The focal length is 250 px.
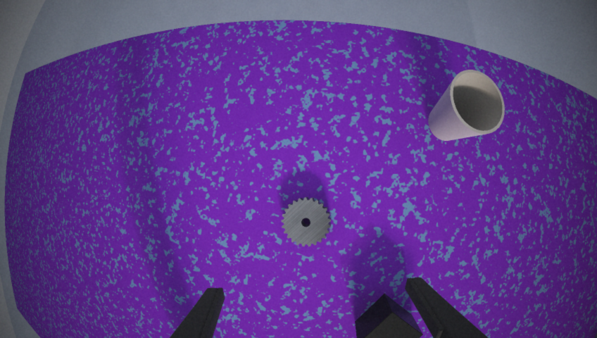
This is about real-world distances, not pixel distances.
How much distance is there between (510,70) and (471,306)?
349 millimetres

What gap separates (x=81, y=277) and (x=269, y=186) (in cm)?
46.6

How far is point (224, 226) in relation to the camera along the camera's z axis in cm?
31.7

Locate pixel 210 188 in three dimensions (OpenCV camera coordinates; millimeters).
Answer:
(-116, 26, 323)

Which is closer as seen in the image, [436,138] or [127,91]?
[436,138]

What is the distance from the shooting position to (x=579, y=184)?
9.27 inches

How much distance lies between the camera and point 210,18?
1.226 metres

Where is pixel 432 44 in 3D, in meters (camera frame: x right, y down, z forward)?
(0.188, -0.174, 0.293)

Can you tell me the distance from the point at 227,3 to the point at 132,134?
1260 mm

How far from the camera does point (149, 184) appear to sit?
0.340 metres

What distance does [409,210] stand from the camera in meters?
0.284

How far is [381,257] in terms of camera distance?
285mm

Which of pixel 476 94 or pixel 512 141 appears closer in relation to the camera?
pixel 476 94

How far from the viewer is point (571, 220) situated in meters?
0.235

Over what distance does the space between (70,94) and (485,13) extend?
185.5cm

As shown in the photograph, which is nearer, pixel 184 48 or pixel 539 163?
pixel 539 163

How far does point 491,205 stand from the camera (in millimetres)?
266
